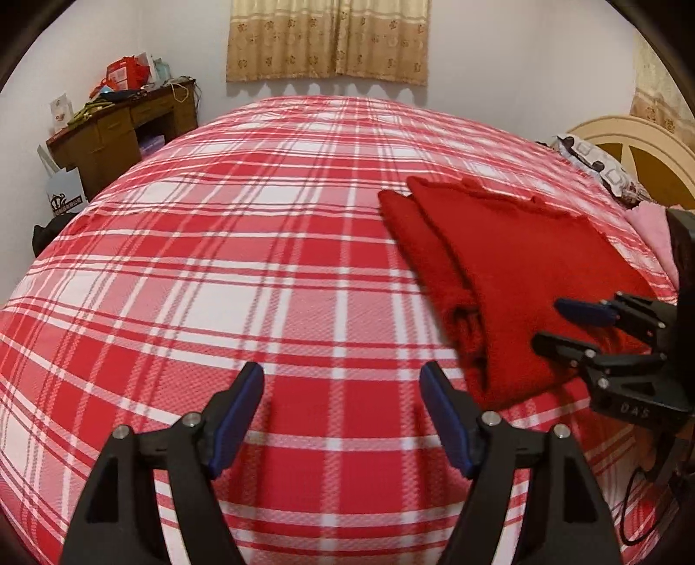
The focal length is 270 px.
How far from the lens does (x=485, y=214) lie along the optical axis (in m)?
0.257

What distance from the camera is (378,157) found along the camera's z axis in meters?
0.371

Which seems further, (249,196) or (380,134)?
(380,134)

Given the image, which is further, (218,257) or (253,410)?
(218,257)

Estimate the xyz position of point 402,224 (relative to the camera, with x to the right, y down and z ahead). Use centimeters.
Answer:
(5.4, -6.2, 21.6)

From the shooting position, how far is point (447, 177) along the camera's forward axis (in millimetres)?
336

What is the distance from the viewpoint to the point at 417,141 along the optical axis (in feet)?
1.528

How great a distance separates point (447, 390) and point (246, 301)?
13.8 centimetres

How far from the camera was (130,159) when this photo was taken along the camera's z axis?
1067mm

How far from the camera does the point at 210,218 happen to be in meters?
0.242

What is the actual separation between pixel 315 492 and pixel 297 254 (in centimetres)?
17.1

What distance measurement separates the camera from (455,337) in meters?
0.156

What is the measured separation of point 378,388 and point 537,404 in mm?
110

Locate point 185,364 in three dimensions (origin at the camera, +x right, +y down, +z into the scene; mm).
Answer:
(-92, 41, 137)

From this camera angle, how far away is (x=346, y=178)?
0.313m

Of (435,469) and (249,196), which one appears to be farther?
(249,196)

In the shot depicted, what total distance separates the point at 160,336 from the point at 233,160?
0.986 ft

